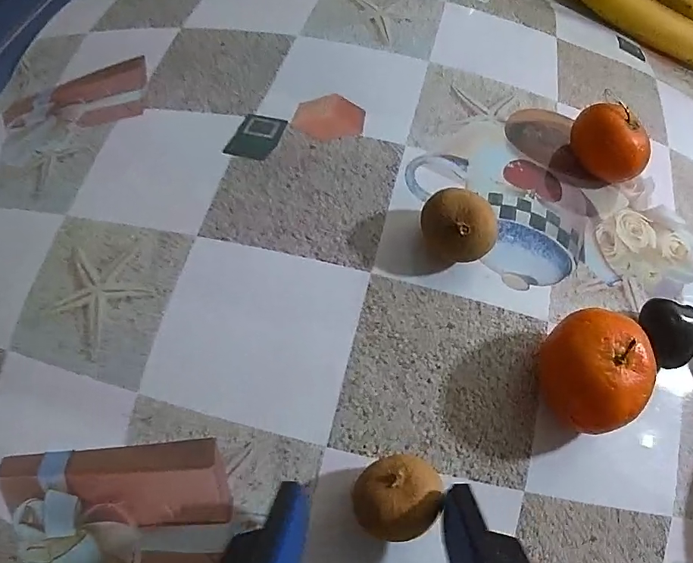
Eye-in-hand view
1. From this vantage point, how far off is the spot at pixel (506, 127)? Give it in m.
~0.198 m
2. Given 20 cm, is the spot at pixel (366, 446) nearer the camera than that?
yes
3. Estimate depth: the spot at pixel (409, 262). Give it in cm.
~16.6 cm
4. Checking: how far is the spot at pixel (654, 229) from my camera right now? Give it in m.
~0.178 m
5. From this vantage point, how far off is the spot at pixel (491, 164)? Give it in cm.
~18.7 cm
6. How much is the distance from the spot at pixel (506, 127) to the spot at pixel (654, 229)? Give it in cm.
~8.2 cm
